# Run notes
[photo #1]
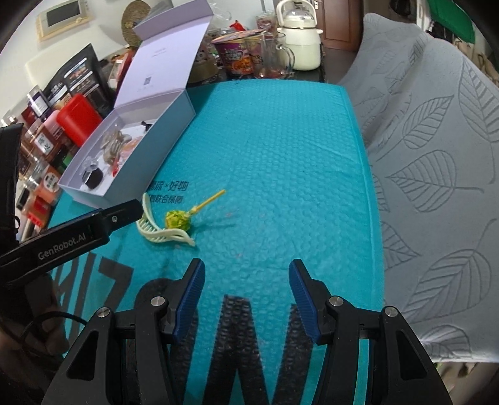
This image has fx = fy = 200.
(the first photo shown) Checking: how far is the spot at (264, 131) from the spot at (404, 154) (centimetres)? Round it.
Around 24 cm.
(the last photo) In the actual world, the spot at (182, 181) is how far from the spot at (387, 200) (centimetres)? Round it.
Around 32 cm.
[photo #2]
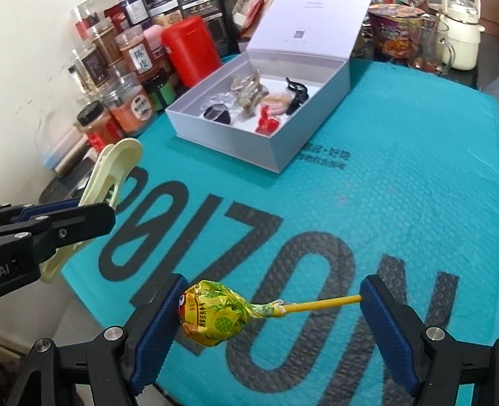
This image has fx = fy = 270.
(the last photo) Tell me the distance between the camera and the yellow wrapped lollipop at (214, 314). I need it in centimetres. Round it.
Around 9 cm.
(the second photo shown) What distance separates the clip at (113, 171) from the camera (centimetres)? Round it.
Around 16 cm.
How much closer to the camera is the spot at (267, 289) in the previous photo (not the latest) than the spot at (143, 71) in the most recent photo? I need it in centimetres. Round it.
33 cm.
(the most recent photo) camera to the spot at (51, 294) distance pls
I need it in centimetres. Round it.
Around 70 cm.
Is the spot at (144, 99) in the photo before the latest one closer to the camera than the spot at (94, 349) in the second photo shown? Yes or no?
No.
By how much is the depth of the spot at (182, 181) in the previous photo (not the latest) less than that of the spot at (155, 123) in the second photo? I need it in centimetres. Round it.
28 cm.
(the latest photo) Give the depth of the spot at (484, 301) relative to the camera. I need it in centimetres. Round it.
Around 17 cm.
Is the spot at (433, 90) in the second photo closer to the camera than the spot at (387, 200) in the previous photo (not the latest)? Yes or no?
No.
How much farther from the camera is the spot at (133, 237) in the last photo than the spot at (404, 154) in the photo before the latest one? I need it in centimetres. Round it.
10 cm.
